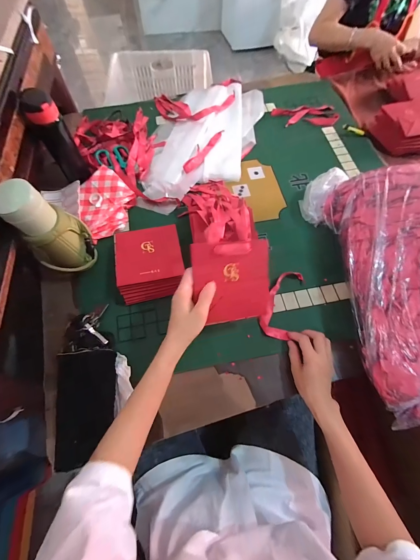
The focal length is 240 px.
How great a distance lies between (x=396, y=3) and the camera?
2.734 ft

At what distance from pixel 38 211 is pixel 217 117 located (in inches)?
23.80

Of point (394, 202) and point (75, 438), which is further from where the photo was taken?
point (394, 202)

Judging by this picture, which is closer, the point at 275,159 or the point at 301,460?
the point at 301,460

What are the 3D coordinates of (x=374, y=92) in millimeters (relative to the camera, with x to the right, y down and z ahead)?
(560, -636, 829)

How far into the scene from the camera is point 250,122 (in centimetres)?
75.5

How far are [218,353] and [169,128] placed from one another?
67.9cm

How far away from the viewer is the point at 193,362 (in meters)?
0.49

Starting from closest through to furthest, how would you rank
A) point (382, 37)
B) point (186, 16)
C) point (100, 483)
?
point (100, 483) < point (382, 37) < point (186, 16)

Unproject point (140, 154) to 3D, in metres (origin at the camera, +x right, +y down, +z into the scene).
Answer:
(-0.199, -0.359, 0.701)

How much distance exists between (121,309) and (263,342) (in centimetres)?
31.7

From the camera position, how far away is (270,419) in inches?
21.19

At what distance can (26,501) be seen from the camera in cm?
65.6

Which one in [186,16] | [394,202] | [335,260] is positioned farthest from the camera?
[186,16]

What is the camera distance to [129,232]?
1.814 feet

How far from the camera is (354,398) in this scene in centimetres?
77.3

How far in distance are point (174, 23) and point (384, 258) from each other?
8.332 feet

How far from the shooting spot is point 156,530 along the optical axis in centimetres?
39.5

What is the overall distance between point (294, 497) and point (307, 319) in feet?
1.10

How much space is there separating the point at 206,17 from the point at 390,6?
1626mm

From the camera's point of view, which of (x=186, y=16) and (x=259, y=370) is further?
(x=186, y=16)

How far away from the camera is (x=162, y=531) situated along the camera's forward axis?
1.298 ft

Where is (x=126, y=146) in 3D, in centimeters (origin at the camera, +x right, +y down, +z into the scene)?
(-24.1, -38.6, 70.7)
